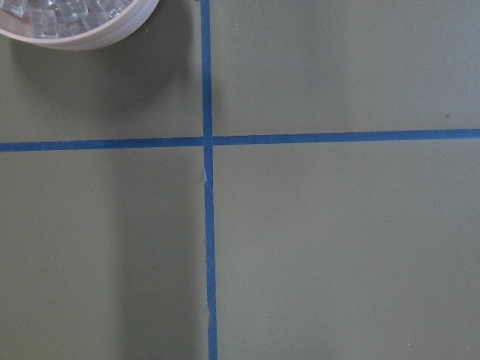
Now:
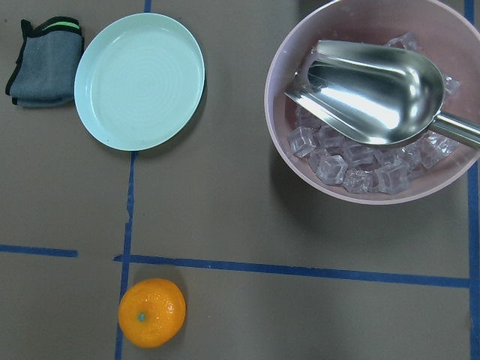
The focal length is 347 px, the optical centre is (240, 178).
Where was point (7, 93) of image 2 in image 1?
out of view
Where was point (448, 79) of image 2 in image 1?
out of view
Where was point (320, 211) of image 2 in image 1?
[63, 82]
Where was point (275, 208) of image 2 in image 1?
[17, 82]
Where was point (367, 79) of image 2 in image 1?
out of view
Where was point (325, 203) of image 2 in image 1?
[67, 74]
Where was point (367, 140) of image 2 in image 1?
out of view
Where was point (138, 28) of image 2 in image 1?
out of view
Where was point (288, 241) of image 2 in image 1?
[32, 117]
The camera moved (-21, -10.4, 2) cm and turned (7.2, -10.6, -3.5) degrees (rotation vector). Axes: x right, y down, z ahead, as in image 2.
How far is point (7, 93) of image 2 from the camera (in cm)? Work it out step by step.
Same point in image 1: out of view, so can't triangulate
Depth by eye ≈ 49.8 cm
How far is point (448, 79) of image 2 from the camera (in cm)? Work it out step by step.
Same point in image 1: out of view, so can't triangulate
Depth by eye ≈ 34.5 cm
